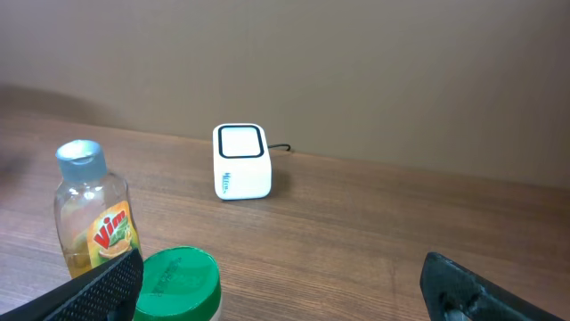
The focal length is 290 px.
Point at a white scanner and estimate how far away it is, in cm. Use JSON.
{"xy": [242, 160], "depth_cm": 44.9}
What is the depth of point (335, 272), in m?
0.337
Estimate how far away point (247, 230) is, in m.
0.395
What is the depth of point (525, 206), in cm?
49.3
